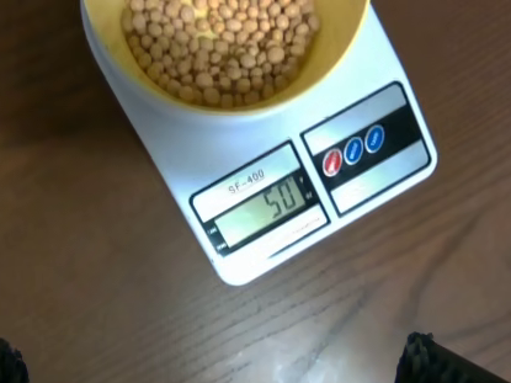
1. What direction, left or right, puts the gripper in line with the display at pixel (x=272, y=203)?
right
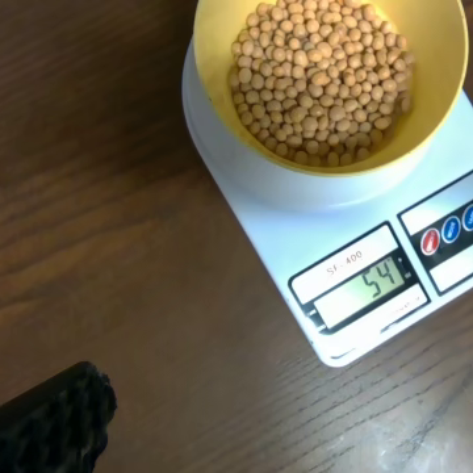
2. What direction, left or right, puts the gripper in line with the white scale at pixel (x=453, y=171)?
right
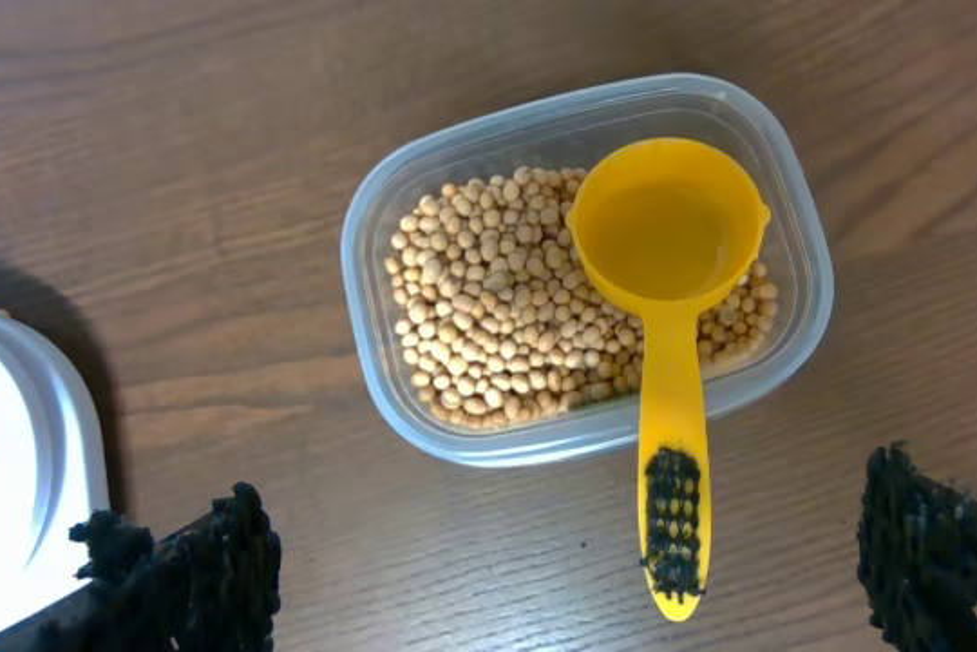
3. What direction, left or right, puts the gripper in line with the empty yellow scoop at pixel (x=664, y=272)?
right
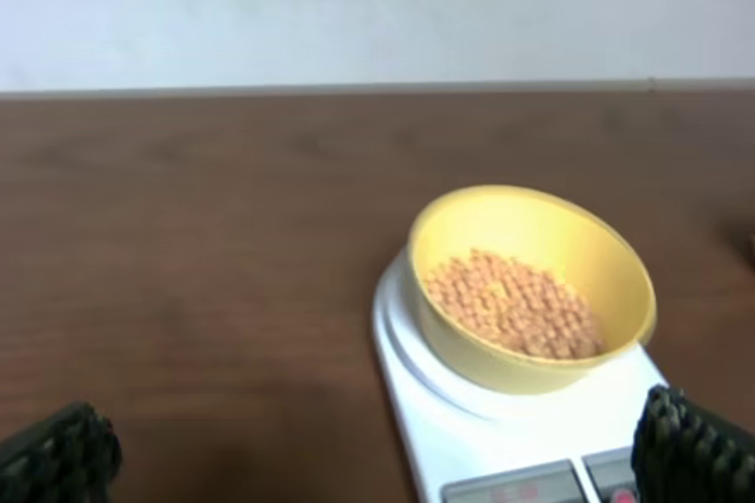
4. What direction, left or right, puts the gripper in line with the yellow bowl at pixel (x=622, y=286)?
right
